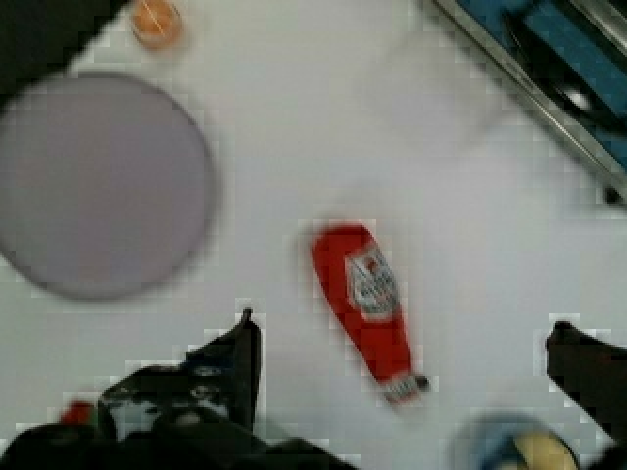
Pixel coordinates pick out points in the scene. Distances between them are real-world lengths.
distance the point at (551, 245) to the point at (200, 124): 38.6cm.
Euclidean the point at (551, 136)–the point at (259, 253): 32.9cm.
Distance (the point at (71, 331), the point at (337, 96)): 36.3cm.
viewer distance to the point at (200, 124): 60.8cm.
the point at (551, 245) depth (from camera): 64.8cm.
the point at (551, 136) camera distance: 64.6cm.
